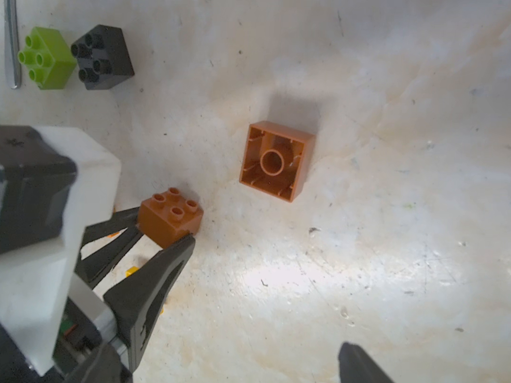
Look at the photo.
the black brick separation from fingertips: 18 centimetres.
